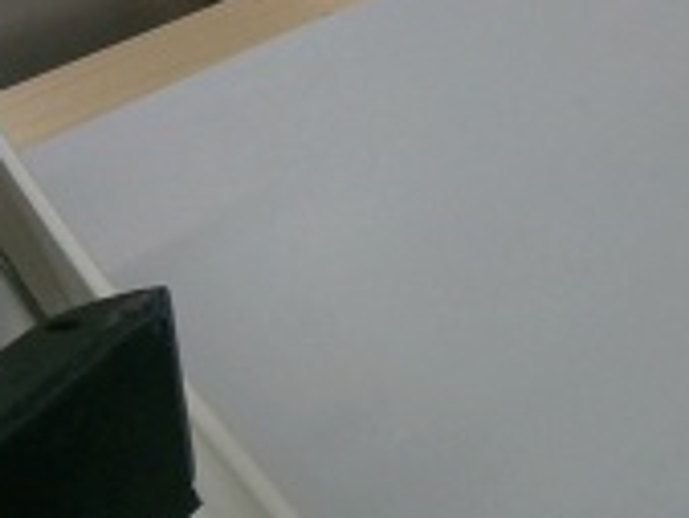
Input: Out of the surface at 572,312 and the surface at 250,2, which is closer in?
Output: The surface at 572,312.
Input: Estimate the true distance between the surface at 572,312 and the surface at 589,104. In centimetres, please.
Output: 11.7 cm.
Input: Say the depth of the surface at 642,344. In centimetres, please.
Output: 25.1 cm.
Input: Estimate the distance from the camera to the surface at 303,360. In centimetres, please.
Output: 27.5 cm.
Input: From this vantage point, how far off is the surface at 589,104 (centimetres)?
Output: 34.8 cm.
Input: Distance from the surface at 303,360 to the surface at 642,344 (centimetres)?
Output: 10.1 cm.
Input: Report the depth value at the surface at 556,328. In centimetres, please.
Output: 26.4 cm.
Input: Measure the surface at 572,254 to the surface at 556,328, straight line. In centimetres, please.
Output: 3.3 cm.
